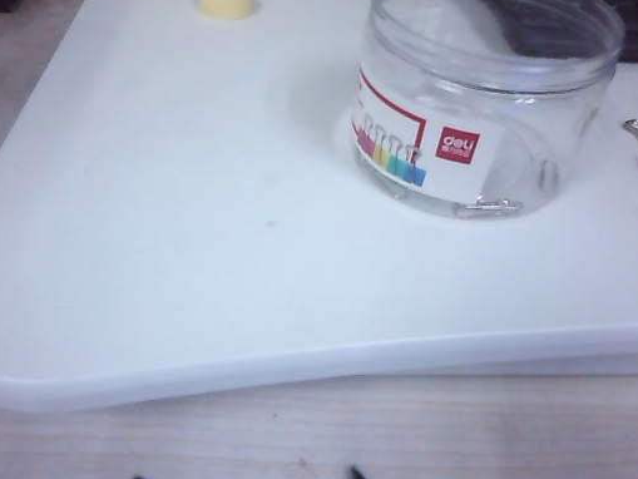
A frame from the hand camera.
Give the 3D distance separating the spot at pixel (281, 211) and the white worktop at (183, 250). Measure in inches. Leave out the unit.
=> 1.7
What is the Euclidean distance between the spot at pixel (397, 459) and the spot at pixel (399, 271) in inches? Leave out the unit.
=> 2.9
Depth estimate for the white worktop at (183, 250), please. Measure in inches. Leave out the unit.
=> 8.3
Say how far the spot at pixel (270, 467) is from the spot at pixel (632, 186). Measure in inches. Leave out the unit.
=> 7.8
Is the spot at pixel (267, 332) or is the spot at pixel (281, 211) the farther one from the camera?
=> spot at pixel (281, 211)
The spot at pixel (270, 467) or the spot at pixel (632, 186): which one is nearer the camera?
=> spot at pixel (270, 467)
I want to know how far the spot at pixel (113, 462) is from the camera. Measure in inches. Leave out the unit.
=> 8.2
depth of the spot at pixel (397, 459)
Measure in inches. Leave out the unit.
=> 8.6
